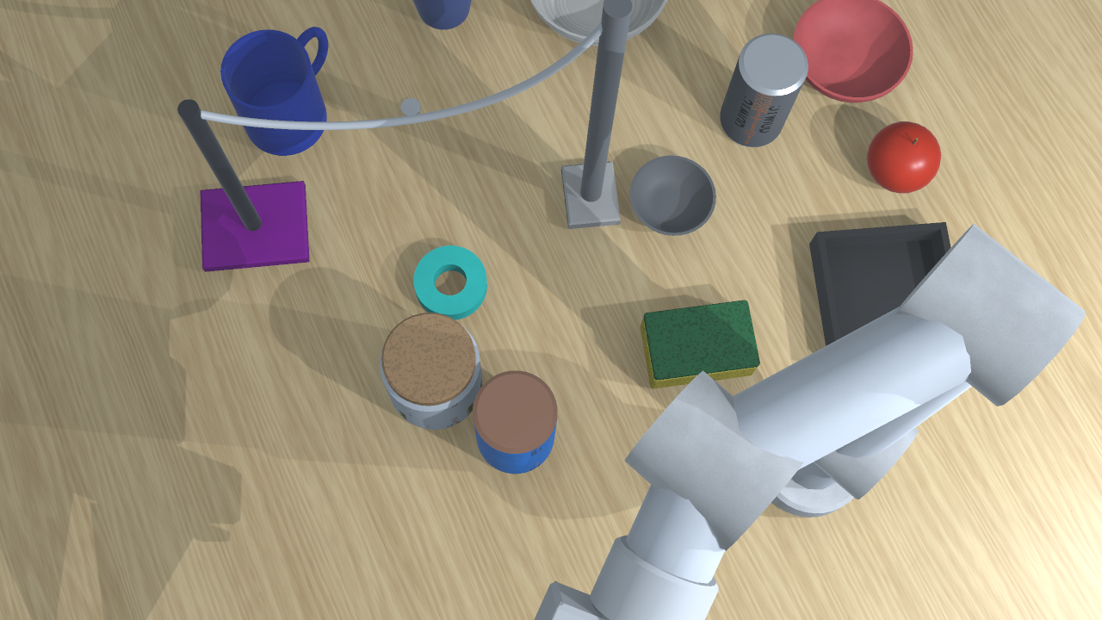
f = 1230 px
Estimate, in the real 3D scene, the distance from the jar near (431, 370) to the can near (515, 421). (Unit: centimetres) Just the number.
8.7

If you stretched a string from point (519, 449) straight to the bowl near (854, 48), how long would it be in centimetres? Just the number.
58.0

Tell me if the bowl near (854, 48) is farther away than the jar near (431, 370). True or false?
True

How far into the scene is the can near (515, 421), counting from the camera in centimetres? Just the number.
106.0

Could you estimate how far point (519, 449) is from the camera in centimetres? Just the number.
105.4

